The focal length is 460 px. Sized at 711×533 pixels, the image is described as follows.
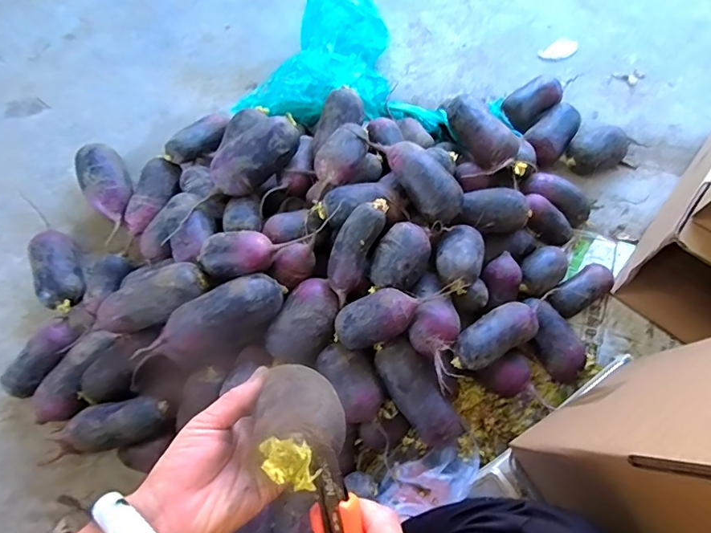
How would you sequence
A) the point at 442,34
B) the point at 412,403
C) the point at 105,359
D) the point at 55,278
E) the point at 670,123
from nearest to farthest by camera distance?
the point at 412,403 → the point at 105,359 → the point at 55,278 → the point at 670,123 → the point at 442,34

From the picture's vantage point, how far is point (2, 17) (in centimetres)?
108.5

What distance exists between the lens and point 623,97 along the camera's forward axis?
2.815ft

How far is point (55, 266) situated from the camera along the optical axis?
758 millimetres

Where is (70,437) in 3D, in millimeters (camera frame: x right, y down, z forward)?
(-369, 225, 645)

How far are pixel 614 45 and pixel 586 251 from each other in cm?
47.4

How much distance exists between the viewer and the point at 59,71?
3.283ft

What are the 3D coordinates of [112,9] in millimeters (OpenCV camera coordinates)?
(-526, -562, 1068)

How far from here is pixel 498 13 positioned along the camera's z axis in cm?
94.6

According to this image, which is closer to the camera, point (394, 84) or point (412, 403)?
point (412, 403)

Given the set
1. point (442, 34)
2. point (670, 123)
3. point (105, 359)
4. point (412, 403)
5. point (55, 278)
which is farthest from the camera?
point (442, 34)

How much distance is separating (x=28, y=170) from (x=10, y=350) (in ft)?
1.11

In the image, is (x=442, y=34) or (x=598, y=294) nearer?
(x=598, y=294)

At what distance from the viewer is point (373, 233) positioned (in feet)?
2.02

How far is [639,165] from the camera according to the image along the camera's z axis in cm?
81.8

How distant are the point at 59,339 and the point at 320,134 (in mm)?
500

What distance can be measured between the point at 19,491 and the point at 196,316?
16.03 inches

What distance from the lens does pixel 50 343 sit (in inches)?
28.92

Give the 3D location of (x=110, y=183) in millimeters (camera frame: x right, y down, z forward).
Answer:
(-403, -138, 814)

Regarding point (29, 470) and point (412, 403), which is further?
point (29, 470)

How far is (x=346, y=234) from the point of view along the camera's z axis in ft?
2.01

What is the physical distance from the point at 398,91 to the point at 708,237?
0.60 metres

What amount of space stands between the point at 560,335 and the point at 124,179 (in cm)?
75.4
